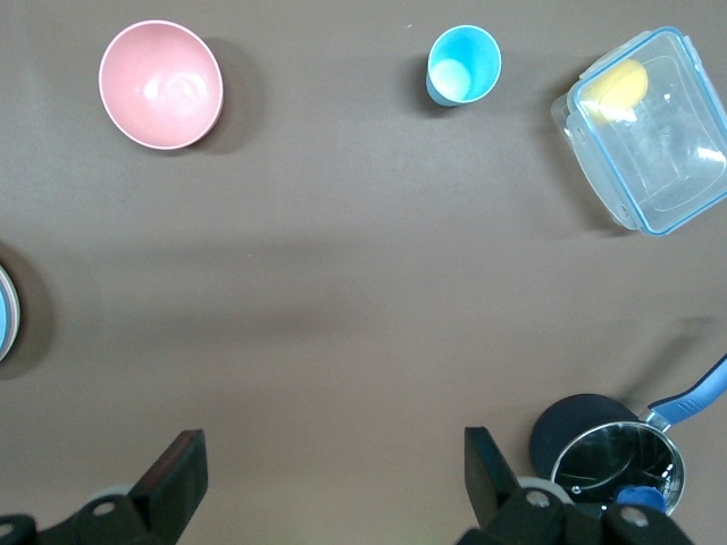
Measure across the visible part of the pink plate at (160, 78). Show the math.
Actual size ≈ 13.4 cm
Opposite edges: (99, 85), (222, 85)
Apparent size = 222 − 99 = 123 px
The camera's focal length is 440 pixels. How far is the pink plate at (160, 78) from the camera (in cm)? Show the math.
Depth = focal length × actual size / apparent size = 440 × 13.4 / 123 = 47.9 cm
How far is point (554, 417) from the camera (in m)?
0.60
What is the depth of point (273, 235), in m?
0.57
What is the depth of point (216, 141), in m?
0.55
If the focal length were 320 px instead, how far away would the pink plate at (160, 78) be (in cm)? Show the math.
Depth = focal length × actual size / apparent size = 320 × 13.4 / 123 = 34.9 cm
